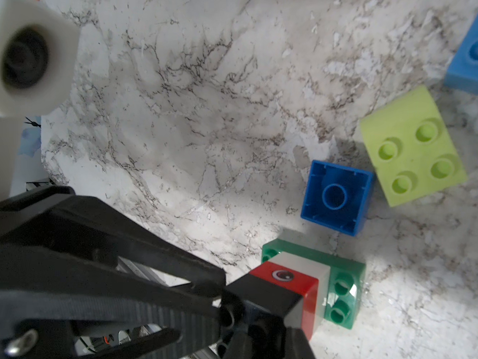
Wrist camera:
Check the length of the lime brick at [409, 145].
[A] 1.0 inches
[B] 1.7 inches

[B]

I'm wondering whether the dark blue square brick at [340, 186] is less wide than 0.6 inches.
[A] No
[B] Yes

[A]

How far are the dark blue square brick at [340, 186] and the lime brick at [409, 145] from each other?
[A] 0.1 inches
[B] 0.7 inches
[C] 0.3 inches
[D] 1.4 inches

[D]

